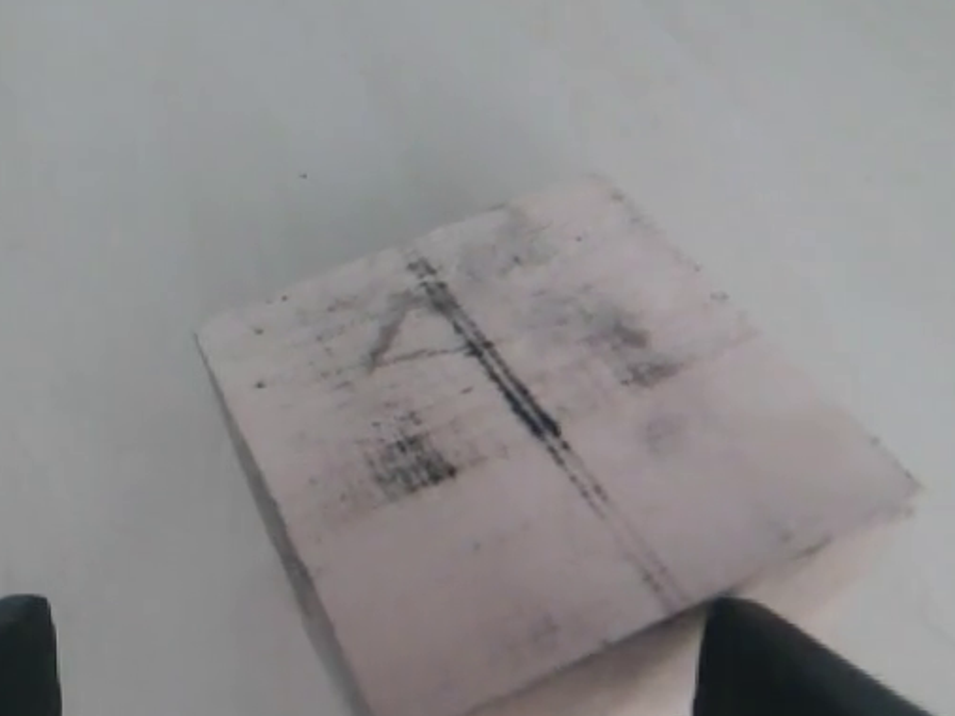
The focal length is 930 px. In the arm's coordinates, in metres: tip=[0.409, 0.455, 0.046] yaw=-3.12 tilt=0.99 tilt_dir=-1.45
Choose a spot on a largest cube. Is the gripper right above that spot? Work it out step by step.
Largest cube: at (530, 479)
Going straight down, the gripper lands at: (388, 666)
Offset right in the image: about 0.019 m
Offset up in the image: about 0.021 m
Image right, in the arm's axes = (cos(yaw), sin(yaw)) = (cos(-3.12), sin(-3.12)) = (-1.000, -0.022)
Image up, in the arm's axes = (-sin(yaw), cos(yaw)) = (0.022, -1.000)
Move = offset right * image right + offset up * image up = 0.019 * (-1.000, -0.022) + 0.021 * (0.022, -1.000) = (-0.019, -0.021) m
New position = tip + move = (0.409, 0.455) + (-0.019, -0.021) = (0.390, 0.434) m
Length of the move = sqrt((-0.019)^2 + (-0.021)^2) = 0.028 m
Lined up (within 0.02 m)? 0.028 >= 0.02, so no
